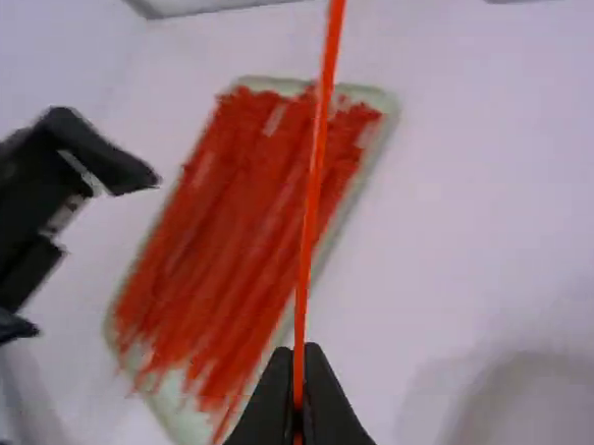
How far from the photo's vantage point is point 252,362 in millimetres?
350

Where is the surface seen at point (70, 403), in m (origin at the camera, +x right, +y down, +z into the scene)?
(-0.282, 0.226, 0.492)

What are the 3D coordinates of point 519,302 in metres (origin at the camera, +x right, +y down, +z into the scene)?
(0.139, 0.050, 0.249)

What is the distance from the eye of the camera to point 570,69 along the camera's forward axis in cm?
28.3

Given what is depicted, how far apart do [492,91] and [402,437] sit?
26.4 cm

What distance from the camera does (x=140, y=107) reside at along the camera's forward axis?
2.271 ft

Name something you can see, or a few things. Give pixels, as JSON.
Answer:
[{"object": "tie", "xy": [319, 144]}]

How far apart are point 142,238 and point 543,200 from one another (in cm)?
46.0

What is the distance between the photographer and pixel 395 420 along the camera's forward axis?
0.27 metres

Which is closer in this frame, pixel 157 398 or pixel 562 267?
pixel 562 267

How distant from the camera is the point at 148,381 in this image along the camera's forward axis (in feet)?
1.39

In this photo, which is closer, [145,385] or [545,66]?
[545,66]

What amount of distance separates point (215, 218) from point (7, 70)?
0.55m

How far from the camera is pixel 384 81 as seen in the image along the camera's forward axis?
0.38m

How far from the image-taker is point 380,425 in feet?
0.89

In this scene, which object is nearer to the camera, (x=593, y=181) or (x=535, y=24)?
(x=593, y=181)

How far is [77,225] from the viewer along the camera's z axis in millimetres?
665

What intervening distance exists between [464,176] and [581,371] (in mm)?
146
